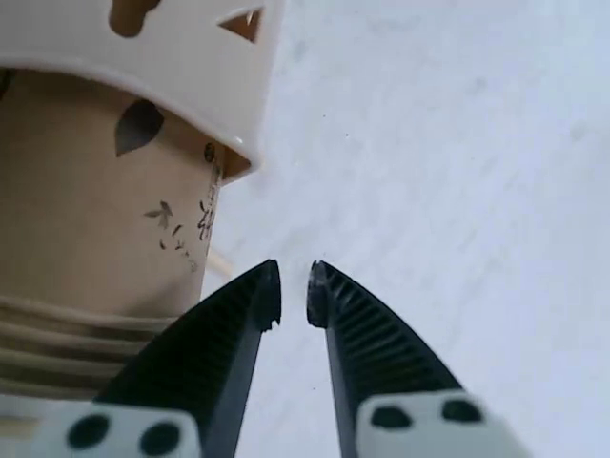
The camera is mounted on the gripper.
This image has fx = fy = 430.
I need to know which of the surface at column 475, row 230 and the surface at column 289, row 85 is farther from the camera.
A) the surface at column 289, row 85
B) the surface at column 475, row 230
B) the surface at column 475, row 230
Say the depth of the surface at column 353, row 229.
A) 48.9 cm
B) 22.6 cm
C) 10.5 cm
B) 22.6 cm
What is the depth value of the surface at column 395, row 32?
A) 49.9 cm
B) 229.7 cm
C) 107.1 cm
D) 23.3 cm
D) 23.3 cm
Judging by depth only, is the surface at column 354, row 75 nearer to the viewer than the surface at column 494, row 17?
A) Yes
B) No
A) Yes
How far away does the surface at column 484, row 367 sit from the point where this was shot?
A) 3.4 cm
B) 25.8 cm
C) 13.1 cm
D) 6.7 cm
B) 25.8 cm
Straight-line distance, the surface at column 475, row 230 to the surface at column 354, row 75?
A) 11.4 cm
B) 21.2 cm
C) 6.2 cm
A) 11.4 cm
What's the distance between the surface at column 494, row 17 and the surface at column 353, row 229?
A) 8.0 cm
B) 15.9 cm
B) 15.9 cm
